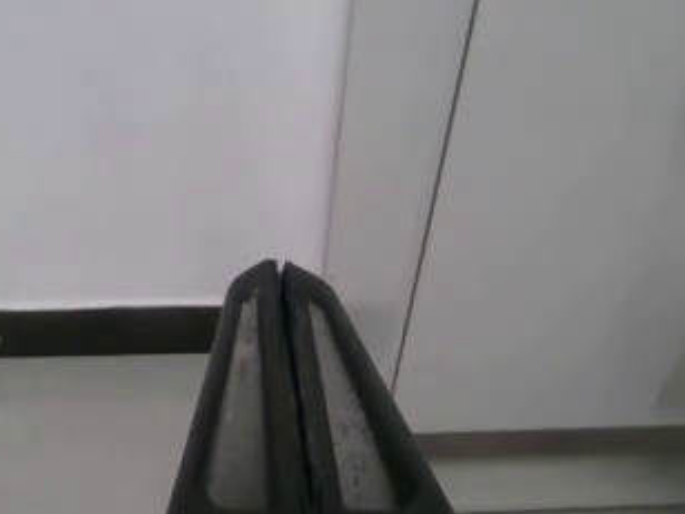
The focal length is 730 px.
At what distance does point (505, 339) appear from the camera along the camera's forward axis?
1.846ft

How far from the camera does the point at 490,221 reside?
1.618 feet

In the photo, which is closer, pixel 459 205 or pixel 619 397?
pixel 459 205

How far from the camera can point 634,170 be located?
496 millimetres

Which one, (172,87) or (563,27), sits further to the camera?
(172,87)

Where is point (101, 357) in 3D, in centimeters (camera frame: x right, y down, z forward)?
(-27.4, 11.2, 78.5)

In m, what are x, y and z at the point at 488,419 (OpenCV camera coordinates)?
(0.116, 0.134, 0.616)

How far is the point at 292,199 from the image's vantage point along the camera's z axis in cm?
74.1

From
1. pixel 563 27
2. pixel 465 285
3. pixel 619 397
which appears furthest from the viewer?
pixel 619 397

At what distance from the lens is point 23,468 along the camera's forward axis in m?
0.663

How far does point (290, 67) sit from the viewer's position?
0.665 m

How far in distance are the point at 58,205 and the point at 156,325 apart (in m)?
0.174

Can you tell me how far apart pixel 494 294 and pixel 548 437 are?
0.963ft

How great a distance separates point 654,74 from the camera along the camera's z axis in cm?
45.9

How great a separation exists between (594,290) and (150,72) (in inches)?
15.98

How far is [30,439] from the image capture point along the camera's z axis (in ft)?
2.257

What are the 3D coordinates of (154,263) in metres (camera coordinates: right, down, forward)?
(-0.201, 0.006, 0.749)

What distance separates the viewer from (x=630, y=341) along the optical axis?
59.3 cm

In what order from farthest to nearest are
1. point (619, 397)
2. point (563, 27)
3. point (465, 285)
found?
point (619, 397) → point (465, 285) → point (563, 27)

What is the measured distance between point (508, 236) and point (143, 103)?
34.9 centimetres

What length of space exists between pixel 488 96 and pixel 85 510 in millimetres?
501

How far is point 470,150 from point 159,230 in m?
0.379

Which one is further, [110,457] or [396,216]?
[110,457]
